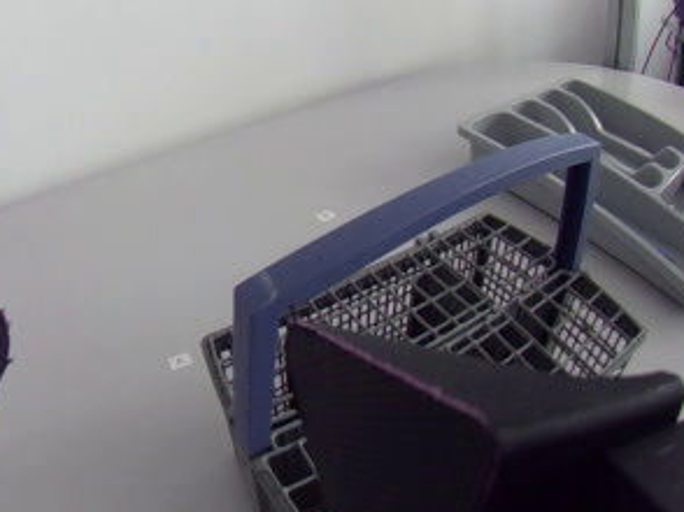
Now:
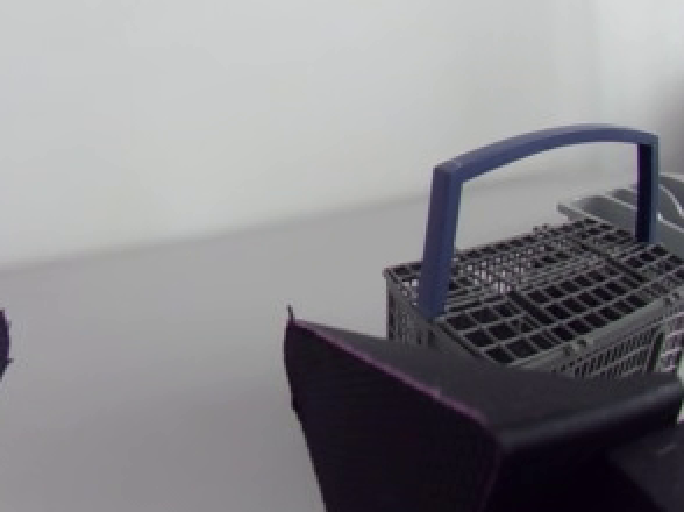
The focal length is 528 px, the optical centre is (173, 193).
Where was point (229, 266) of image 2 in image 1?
[87, 228]
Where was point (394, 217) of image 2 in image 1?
[269, 141]
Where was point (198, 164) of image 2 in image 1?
[42, 110]
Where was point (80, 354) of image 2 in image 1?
out of view
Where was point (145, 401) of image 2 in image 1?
[7, 435]
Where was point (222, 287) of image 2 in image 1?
[80, 261]
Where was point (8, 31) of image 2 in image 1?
out of view
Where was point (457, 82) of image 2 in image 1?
out of view
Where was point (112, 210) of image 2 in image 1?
out of view
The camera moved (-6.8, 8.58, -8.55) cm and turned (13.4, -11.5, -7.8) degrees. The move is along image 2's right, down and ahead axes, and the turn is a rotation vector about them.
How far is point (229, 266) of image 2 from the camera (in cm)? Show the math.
In image 1: (87, 228)
Lens distortion: small
With the camera's turn undone = (87, 228) rotated by (-13.4, 11.5, 7.8) degrees = (180, 350)
Parallax in y = 350 - 266 = 84 px
Pixels from centre = 350 - 193 = 157 px
Depth = (focal length * move down - pixels from centre * move ahead) / parallax = (528 * 8.58 - 157 * (-8.55)) / 84 = (4530.24 - (-1342.35)) / 84 = 5872.59 / 84 = 69.9 cm
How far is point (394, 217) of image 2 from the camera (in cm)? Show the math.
In image 1: (269, 141)
Lens distortion: too large to triangulate
Estimated depth ≈ 77.7 cm
